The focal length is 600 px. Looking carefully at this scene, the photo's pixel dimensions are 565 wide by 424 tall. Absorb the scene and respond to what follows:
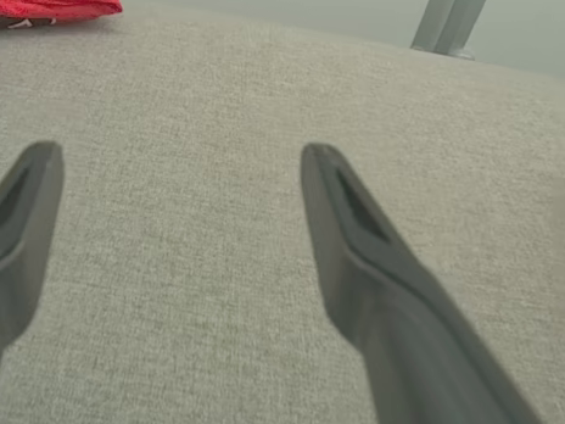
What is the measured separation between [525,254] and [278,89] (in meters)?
0.146

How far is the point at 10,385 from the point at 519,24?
664 millimetres

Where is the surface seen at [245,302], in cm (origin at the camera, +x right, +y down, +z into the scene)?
(-1.4, 3.3, 22.3)

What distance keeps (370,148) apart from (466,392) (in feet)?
0.819

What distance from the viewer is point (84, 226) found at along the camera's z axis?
0.743 ft

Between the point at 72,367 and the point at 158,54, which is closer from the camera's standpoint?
the point at 72,367

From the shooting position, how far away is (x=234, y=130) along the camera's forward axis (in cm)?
29.7

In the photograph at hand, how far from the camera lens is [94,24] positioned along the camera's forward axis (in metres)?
0.349

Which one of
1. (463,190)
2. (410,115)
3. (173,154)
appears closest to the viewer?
(173,154)

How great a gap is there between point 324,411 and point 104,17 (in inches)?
10.83

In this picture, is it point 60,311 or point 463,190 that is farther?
point 463,190

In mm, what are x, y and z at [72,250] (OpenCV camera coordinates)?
(-78, 15, 217)

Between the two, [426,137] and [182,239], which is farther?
[426,137]

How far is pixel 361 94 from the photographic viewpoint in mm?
359

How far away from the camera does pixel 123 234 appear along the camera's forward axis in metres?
0.229

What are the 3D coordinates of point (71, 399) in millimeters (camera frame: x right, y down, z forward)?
(-64, 57, 180)

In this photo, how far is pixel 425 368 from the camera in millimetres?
78

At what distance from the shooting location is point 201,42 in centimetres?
36.2

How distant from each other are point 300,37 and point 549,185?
0.571 feet

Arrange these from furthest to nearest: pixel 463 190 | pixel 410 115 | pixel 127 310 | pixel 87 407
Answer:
pixel 410 115
pixel 463 190
pixel 127 310
pixel 87 407

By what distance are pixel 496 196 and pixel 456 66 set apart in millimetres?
149

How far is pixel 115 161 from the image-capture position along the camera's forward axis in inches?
10.14

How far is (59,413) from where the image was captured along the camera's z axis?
176mm
